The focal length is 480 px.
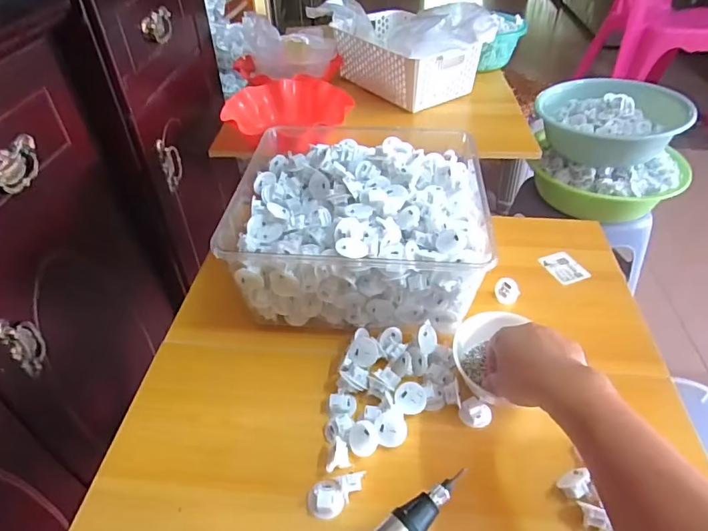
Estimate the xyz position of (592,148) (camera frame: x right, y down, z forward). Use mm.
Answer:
(475, -234, 953)

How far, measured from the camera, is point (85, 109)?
24.46 inches

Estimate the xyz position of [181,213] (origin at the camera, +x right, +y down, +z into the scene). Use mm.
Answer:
(-302, -90, 835)

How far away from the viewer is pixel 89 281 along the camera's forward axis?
0.666m

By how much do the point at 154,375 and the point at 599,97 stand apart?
98.1cm

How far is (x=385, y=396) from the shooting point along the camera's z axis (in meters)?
0.501

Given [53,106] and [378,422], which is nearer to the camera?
[378,422]

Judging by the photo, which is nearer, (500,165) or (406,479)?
(406,479)

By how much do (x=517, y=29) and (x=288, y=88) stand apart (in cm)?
52.9

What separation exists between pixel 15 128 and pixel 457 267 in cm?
48.8

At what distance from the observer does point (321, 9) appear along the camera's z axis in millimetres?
982

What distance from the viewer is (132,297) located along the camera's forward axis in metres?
0.766

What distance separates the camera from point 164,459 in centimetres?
47.8

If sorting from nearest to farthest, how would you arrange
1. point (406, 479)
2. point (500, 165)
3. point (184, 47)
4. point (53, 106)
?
1. point (406, 479)
2. point (53, 106)
3. point (184, 47)
4. point (500, 165)

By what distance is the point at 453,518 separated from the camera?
44.0 centimetres

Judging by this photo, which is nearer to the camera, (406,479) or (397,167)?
(406,479)

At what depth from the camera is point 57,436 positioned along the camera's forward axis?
61.7 centimetres

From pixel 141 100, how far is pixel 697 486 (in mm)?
747

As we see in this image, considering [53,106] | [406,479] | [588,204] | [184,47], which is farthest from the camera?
[588,204]

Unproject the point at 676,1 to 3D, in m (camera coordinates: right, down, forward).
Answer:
(1.437, -1.179, 2.127)

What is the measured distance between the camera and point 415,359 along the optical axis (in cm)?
53.9

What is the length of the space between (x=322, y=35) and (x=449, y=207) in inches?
23.57

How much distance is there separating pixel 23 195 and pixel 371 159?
400 mm
